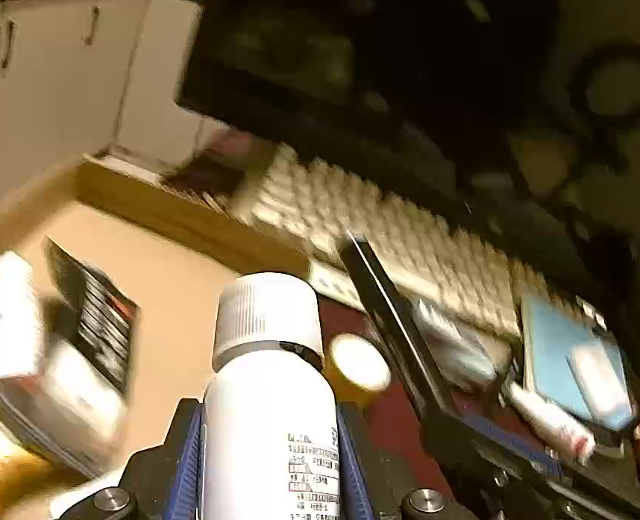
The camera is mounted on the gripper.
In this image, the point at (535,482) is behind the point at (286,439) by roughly 3.0cm.
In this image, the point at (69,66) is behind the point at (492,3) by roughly 81.7cm.
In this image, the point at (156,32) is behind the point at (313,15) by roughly 111.6cm.
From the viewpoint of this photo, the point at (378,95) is 41.7cm away.
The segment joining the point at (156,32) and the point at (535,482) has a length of 177.8cm.
